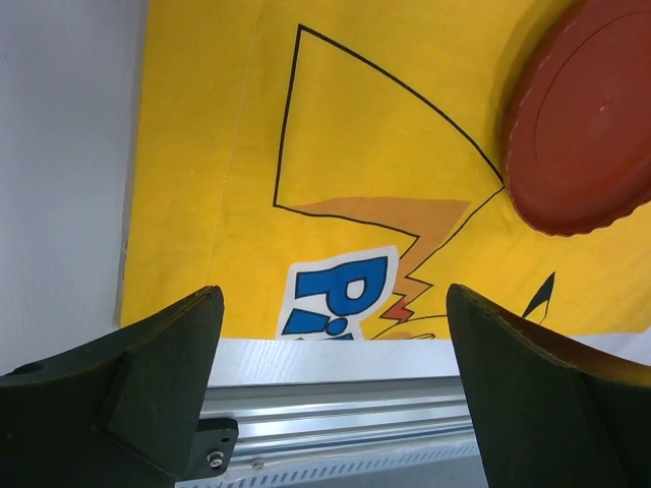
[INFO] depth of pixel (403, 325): 0.32 meters
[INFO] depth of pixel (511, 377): 0.09 meters
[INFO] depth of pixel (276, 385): 0.32 meters
